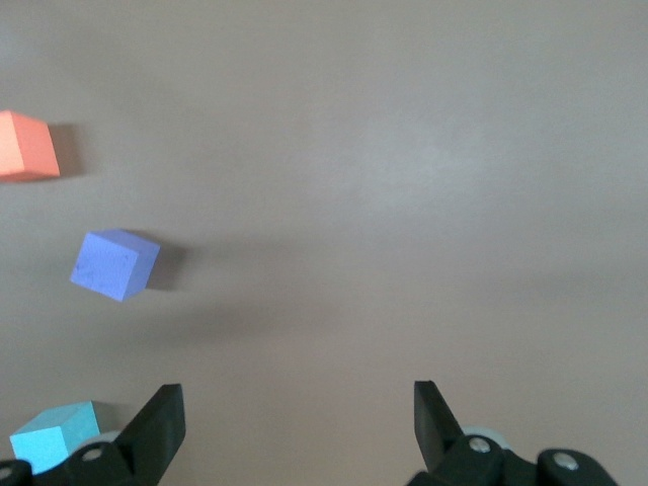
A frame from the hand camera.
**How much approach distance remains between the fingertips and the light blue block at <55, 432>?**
0.255 metres

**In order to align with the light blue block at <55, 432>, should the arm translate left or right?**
left

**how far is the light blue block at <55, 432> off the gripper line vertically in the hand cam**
down 0.182 metres

